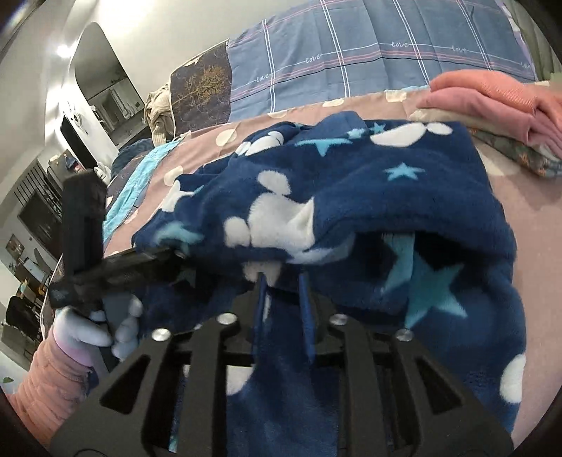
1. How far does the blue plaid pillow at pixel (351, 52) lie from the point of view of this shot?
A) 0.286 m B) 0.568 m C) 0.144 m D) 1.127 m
B
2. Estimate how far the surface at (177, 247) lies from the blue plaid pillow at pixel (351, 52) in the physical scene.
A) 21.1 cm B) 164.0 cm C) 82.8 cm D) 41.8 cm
C
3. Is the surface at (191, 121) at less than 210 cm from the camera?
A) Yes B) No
A
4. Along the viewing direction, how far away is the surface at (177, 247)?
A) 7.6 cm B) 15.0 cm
B
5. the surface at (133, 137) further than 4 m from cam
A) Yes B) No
B
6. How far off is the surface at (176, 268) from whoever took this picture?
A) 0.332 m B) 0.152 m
B
